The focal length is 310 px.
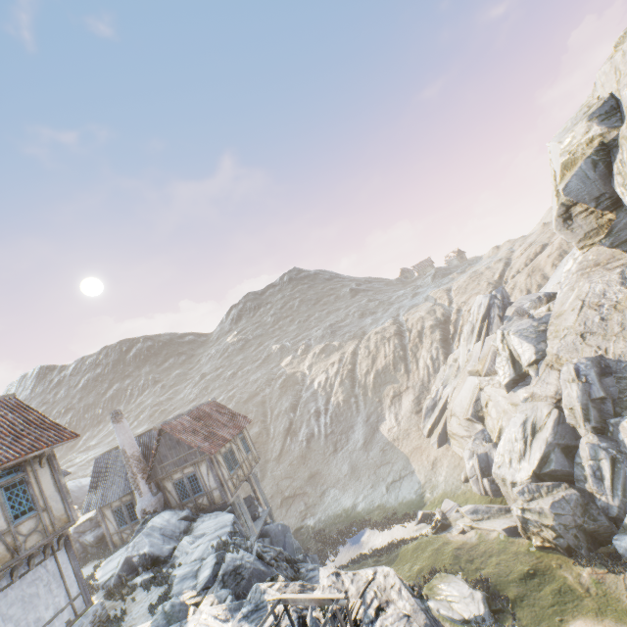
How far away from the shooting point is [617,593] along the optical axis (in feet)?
41.2

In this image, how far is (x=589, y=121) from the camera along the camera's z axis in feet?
58.5

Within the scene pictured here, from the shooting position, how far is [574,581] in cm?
1389

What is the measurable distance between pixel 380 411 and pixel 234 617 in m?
35.3

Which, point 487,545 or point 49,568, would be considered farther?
point 487,545

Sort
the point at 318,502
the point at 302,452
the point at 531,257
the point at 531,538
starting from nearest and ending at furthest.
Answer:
the point at 531,538 → the point at 318,502 → the point at 302,452 → the point at 531,257

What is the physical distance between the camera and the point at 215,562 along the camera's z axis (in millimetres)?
12000

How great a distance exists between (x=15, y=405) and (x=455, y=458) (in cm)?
3104

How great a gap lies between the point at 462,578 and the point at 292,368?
53.1 m

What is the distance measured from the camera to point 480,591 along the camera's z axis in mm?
14812

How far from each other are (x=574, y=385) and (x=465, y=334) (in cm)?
1752

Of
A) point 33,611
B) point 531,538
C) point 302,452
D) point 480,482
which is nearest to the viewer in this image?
point 33,611

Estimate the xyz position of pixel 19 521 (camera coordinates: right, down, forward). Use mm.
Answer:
(-9912, 7009, 10555)

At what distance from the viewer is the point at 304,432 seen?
4500cm

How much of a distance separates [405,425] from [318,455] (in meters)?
11.9

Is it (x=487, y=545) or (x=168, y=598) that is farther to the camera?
(x=487, y=545)

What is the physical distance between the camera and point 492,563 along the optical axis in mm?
16578

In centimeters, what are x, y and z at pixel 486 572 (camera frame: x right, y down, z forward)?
(883, 1324, 1602)

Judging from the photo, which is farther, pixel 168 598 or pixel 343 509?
pixel 343 509

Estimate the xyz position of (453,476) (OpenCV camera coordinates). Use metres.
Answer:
(11.88, 13.89, 26.69)

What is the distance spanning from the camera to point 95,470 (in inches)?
882

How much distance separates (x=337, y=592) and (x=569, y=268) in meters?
27.6

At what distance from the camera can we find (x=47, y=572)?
11055 millimetres
